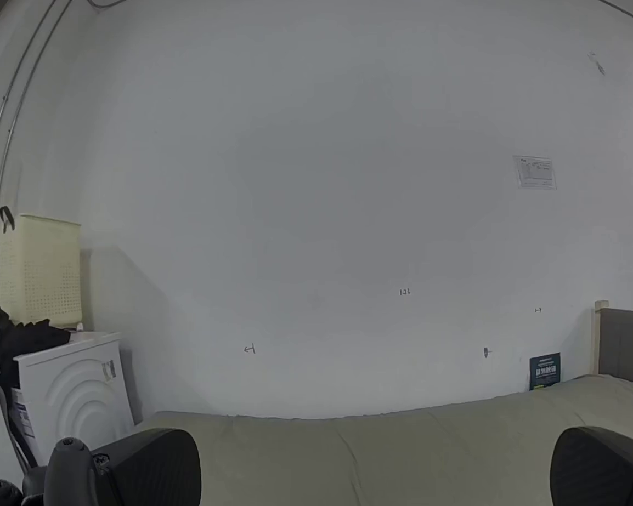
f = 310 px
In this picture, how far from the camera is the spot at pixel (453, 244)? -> It's roughly 117.7 centimetres from the lens.
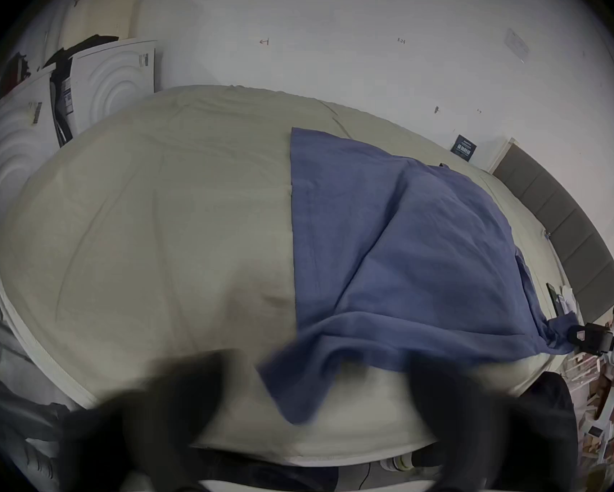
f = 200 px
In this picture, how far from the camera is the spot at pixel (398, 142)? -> It's roughly 61.6 centimetres from the lens.
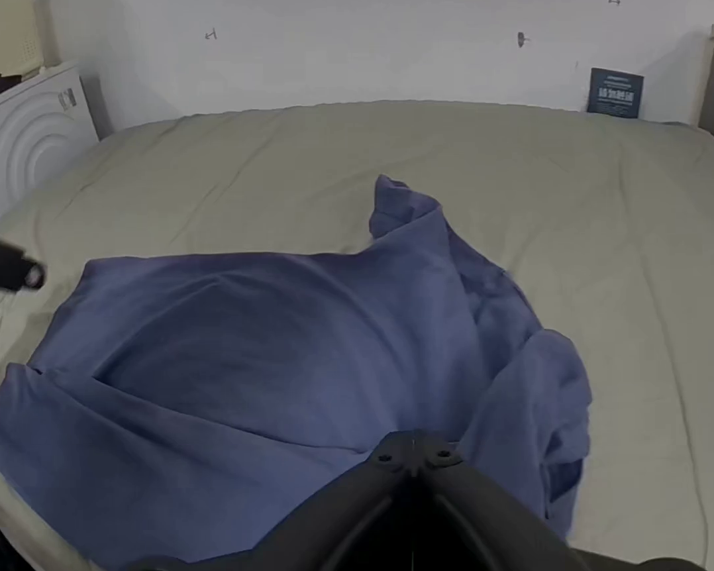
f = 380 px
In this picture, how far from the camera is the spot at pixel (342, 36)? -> It's roughly 96.0 centimetres from the lens.
